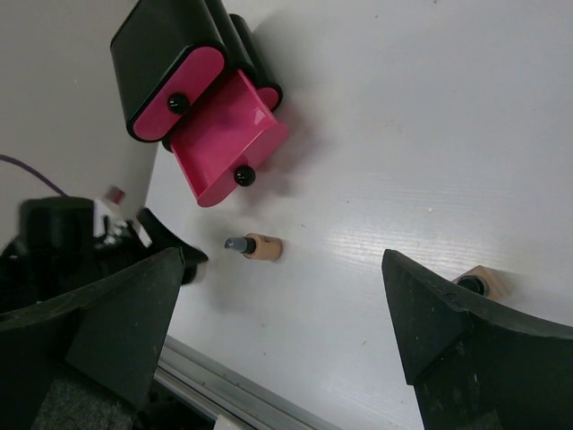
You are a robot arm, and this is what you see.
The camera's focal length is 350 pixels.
**Robot, how far are your fingertips from the black knob near (x=177, y=103)? (Unit: centimetres) Format: JSON**
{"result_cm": 39.9}

